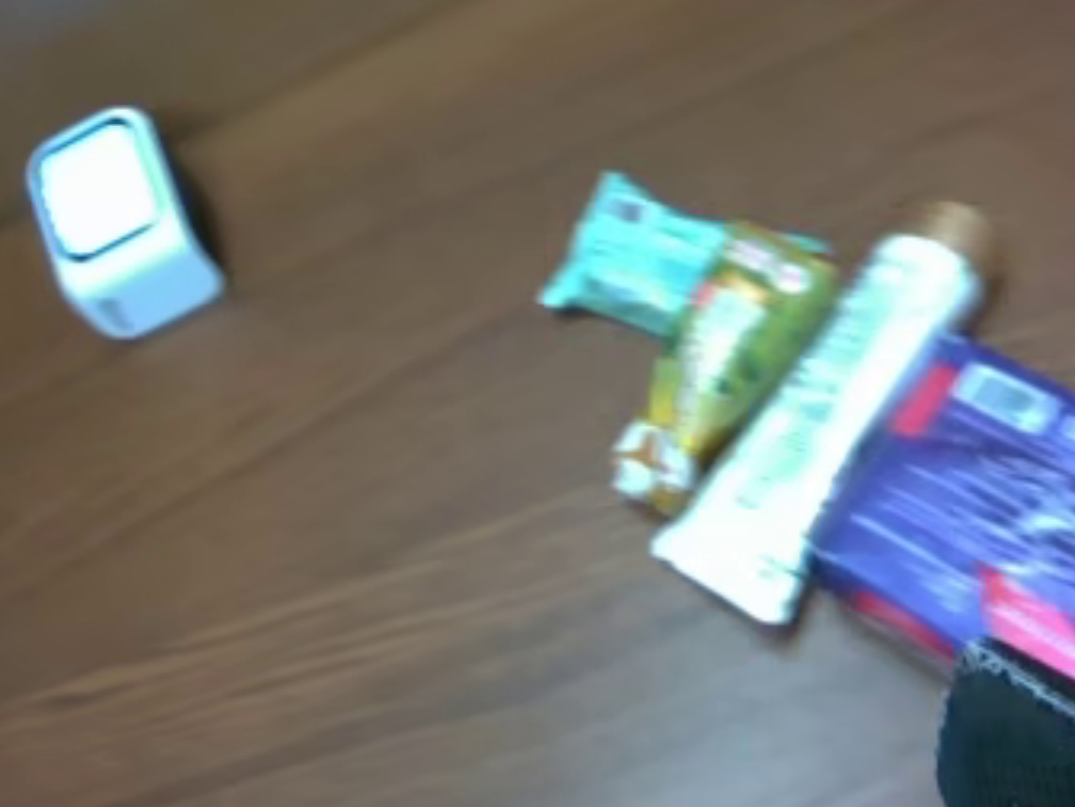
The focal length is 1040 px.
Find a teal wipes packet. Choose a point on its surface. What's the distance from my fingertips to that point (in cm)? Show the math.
Where the fingertips would meet: at (430, 693), depth ≈ 9.5 cm
Teal wipes packet: at (644, 248), depth ≈ 55.8 cm
Ahead = object depth - fingertip depth = 55.8 - 9.5 = 46.3 cm
Right of the fingertips ≈ 11.4 cm
Down from the fingertips ≈ -6.9 cm
Distance = sqrt(ahead^2 + right^2 + down^2) = sqrt(46.3^2 + 11.4^2 + (-6.9)^2) = 48.2 cm
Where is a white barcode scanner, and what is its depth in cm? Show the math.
Position in the image: (139, 273)
Opposite edges: (71, 130), (161, 325)
Size in the image = sqrt((161 - 71)^2 + (325 - 130)^2) = 215 px
Actual size ≈ 14.1 cm
Depth = focal length * actual size / size in the image = 1040 * 14.1 / 215 = 68.2 cm
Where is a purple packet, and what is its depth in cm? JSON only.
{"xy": [1041, 526], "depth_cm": 39.0}
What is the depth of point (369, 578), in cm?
55.2
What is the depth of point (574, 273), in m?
0.574
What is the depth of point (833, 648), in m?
0.453
